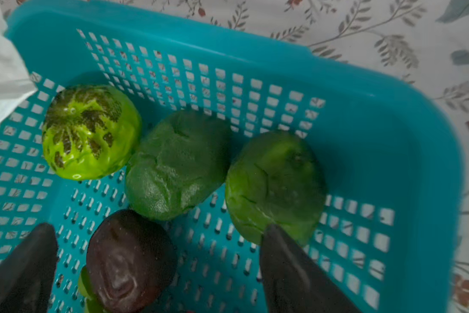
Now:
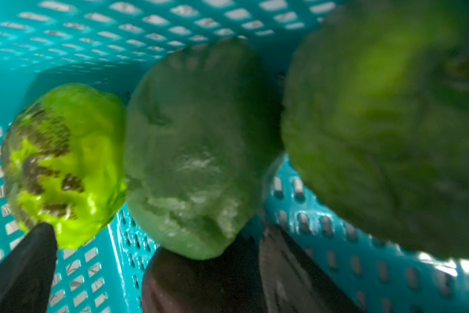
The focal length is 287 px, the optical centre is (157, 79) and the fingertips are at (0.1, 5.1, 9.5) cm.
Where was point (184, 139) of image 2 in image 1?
[191, 147]
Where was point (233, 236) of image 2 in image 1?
[183, 207]
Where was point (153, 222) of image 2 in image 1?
[148, 180]
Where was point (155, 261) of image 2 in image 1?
[119, 213]
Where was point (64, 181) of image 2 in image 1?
[105, 135]
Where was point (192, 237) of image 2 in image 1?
[167, 196]
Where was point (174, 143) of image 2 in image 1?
[186, 146]
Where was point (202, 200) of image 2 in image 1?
[184, 178]
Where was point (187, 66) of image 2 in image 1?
[200, 118]
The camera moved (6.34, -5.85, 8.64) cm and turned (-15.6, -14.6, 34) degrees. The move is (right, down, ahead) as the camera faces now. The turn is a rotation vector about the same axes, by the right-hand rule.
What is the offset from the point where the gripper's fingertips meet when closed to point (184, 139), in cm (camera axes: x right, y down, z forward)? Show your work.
Same point in image 1: (191, 147)
Lens distortion: small
With the camera's turn undone = (191, 147) rotated by (15.6, 14.6, -34) degrees = (276, 19)
Disparity in y = 19 − 139 = -120 px
Pixels from centre = 19 − 79 = -60 px
Depth = (focal length × move down − pixels from centre × move ahead) ÷ disparity = (287 × (-5.85) − (-60) × 8.64) ÷ (-120) = (-1678.95 − (-518.4)) ÷ (-120) = -1160.55 ÷ (-120) = 9.7 cm
Right of the camera = (x − centre x) × depth ÷ focal length = (184 − 157) × 9.7 ÷ 287 = 0.9 cm
Down from the camera = (y − centre y) × depth ÷ focal length = (139 − 79) × 9.7 ÷ 287 = 2.0 cm
From the fingertips = (right, down, depth) − fingertips = (0.9, 2.0, 9.7) − (0.1, 5.1, 9.5) = (0.8, -3.1, 0.2) cm
Would the fingertips close on that exact spot? no
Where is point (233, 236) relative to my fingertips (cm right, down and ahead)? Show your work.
Same point in image 1: (183, 207)
Lens distortion: small
With the camera's turn undone = (183, 207) rotated by (15.6, 14.6, -34) degrees = (299, 75)
Disparity in y = 75 − 236 = -161 px
Pixels from centre = 75 − 79 = -4 px
Depth = (focal length × move down − pixels from centre × move ahead) ÷ disparity = (287 × (-5.85) − (-4) × 8.64) ÷ (-161) = (-1678.95 − (-34.56)) ÷ (-161) = -1644.39 ÷ (-161) = 10.2 cm
Right of the camera ≈ 2.7 cm
Down from the camera ≈ 5.2 cm
From the fingertips = (right, down, depth) − fingertips = (2.7, 5.2, 10.2) − (0.1, 5.1, 9.5) = (2.6, 0.1, 0.7) cm
Would the fingertips close on that exact spot? maybe
